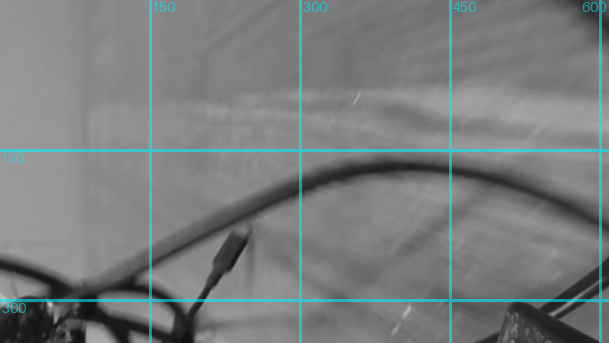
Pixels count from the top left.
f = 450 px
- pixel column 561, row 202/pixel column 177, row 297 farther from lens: pixel column 177, row 297
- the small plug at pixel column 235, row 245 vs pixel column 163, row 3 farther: pixel column 163, row 3
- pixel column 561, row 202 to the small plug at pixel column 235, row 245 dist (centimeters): 20.4
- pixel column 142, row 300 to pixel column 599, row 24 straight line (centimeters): 46.9
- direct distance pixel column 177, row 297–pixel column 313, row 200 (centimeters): 21.9
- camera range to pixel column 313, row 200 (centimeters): 22.1
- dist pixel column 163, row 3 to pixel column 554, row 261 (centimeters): 39.7
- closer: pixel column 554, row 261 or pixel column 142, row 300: pixel column 554, row 261
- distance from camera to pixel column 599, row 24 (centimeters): 11.9
